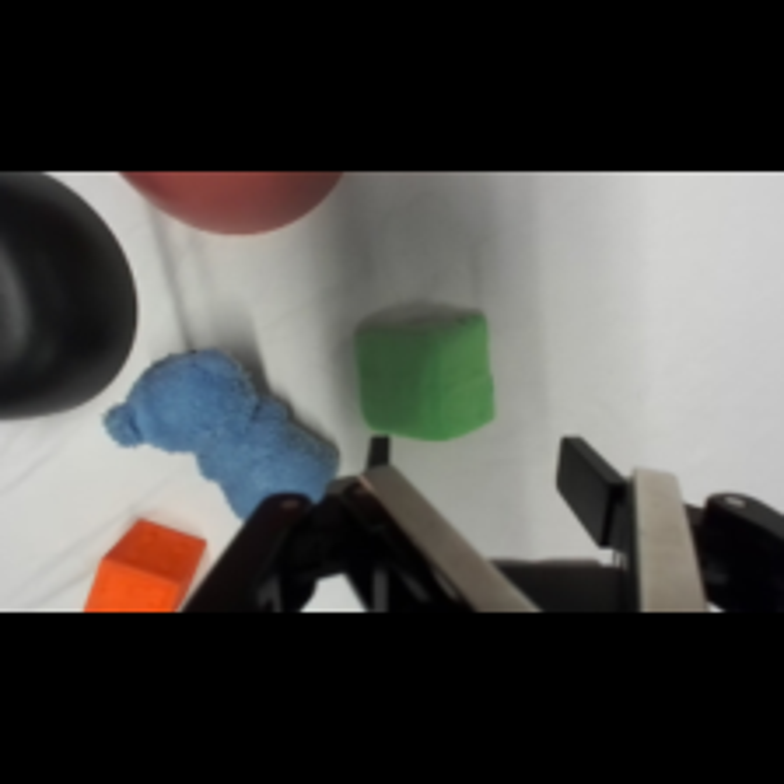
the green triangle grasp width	9.5 cm
